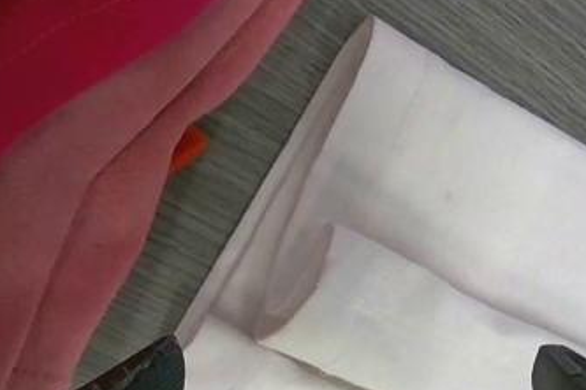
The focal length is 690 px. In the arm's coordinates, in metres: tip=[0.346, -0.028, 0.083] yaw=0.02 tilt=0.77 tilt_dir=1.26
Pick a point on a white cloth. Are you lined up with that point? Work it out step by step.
White cloth: at (432, 234)
Going straight down, the gripper lands at: (317, 314)
Offset right in the picture ≈ 0.043 m
Offset up in the picture ≈ 0.019 m
Picture right, in the arm's axes = (cos(yaw), sin(yaw)) = (cos(0.02), sin(0.02)) = (1.000, 0.020)
Picture up, in the arm's axes = (-sin(yaw), cos(yaw)) = (-0.020, 1.000)
Move = offset right × picture right + offset up × picture up = 0.043 × (1.000, 0.020) + 0.019 × (-0.020, 1.000) = (0.043, 0.020) m
Goal = tip + move = (0.346, -0.028) + (0.043, 0.020) = (0.389, -0.008) m
Distance to move = √(0.043² + 0.020²) = 0.047 m
Lined up (within 0.02 m)? 0.047 ≥ 0.02, so no
